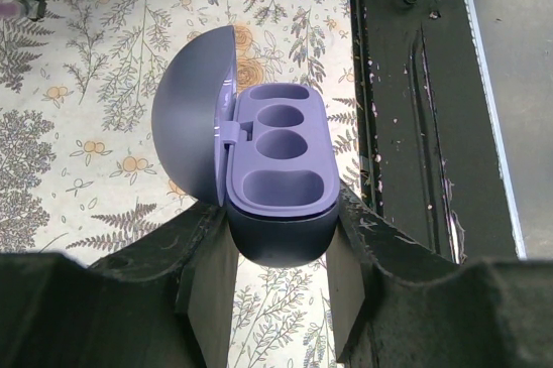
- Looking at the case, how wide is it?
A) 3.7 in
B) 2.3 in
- B)
